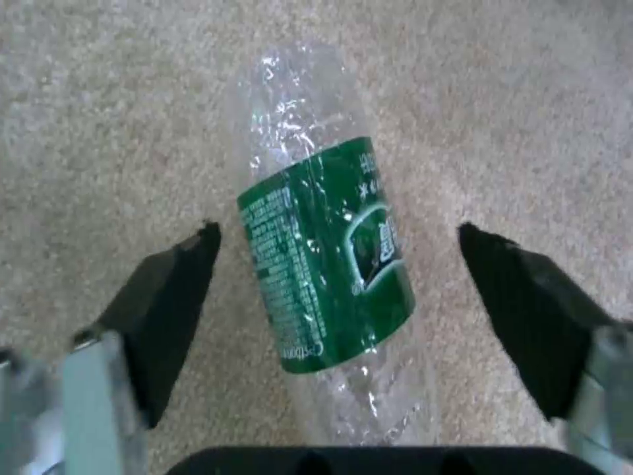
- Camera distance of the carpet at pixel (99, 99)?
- 15.2 cm
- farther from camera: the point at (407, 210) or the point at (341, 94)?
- The point at (407, 210)
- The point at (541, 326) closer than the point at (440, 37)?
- Yes
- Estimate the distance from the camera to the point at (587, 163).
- 22.6 cm
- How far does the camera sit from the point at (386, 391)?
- 11.7 cm
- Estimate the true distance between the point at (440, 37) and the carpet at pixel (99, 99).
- 19.7 cm
